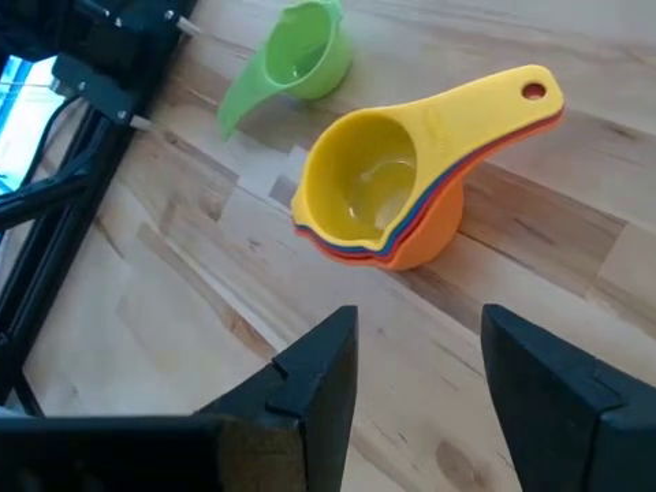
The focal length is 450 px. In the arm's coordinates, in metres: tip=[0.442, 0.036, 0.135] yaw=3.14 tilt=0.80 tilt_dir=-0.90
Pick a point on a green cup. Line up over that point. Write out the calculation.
Green cup: pixel (299, 63)
Going straight down, the gripper lands at: (556, 339)
Offset right in the image ≈ -0.165 m
Offset up in the image ≈ 0.212 m
Image right, in the arm's axes = (cos(yaw), sin(yaw)) = (cos(3.14), sin(3.14)) = (-1.000, 0.002)
Image up, in the arm's axes = (-sin(yaw), cos(yaw)) = (-0.002, -1.000)
Move = offset right · image right + offset up · image up = -0.165 · (-1.000, 0.002) + 0.212 · (-0.002, -1.000) = (0.165, -0.212) m
Target = tip + move = (0.442, 0.036) + (0.165, -0.212) = (0.607, -0.176) m
Length of the move = √(0.165² + (-0.212)²) = 0.269 m
Already lined up (within 0.02 m)? 0.269 ≥ 0.02, so no
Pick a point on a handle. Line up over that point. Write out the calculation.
Handle: pixel (252, 89)
Going straight down, the gripper lands at: (556, 339)
Offset right in the image ≈ -0.189 m
Offset up in the image ≈ 0.184 m
Image right, in the arm's axes = (cos(yaw), sin(yaw)) = (cos(3.14), sin(3.14)) = (-1.000, 0.002)
Image up, in the arm's axes = (-sin(yaw), cos(yaw)) = (-0.002, -1.000)
Move = offset right · image right + offset up · image up = -0.189 · (-1.000, 0.002) + 0.184 · (-0.002, -1.000) = (0.189, -0.184) m
Target = tip + move = (0.442, 0.036) + (0.189, -0.184) = (0.631, -0.148) m
Length of the move = √(0.189² + (-0.184)²) = 0.264 m
Already lined up (within 0.02 m)? 0.264 ≥ 0.02, so no
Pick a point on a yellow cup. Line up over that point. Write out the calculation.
Yellow cup: pixel (394, 156)
Going straight down, the gripper lands at: (556, 339)
Offset right in the image ≈ -0.066 m
Offset up in the image ≈ 0.099 m
Image right, in the arm's axes = (cos(yaw), sin(yaw)) = (cos(3.14), sin(3.14)) = (-1.000, 0.002)
Image up, in the arm's axes = (-sin(yaw), cos(yaw)) = (-0.002, -1.000)
Move = offset right · image right + offset up · image up = -0.066 · (-1.000, 0.002) + 0.099 · (-0.002, -1.000) = (0.066, -0.099) m
Target = tip + move = (0.442, 0.036) + (0.066, -0.099) = (0.508, -0.063) m
Length of the move = √(0.066² + (-0.099)²) = 0.119 m
Already lined up (within 0.02 m)? 0.119 ≥ 0.02, so no
